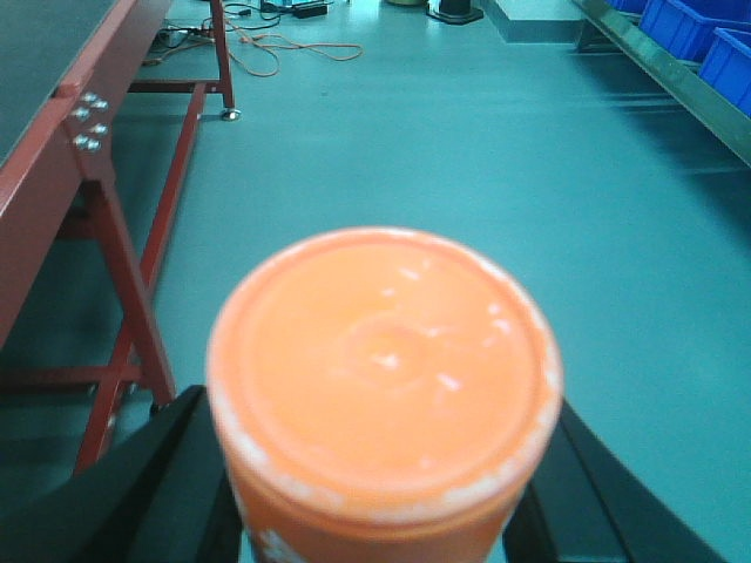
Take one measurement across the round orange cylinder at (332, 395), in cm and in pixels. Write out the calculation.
Physical size ≈ 5.2 cm
Opposite edges: (208, 395), (561, 395)
Apparent size = 561 - 208 = 353 px
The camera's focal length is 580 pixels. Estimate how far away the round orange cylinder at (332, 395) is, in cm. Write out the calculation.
Distance = focal length × physical size / apparent size = 580 × 5.2 / 353 = 8.5 cm
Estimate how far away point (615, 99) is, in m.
2.479
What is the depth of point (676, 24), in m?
1.965
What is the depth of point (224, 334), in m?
0.089
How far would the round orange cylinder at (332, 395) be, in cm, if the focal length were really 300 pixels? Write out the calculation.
Distance = focal length × physical size / apparent size = 300 × 5.2 / 353 = 4.4 cm
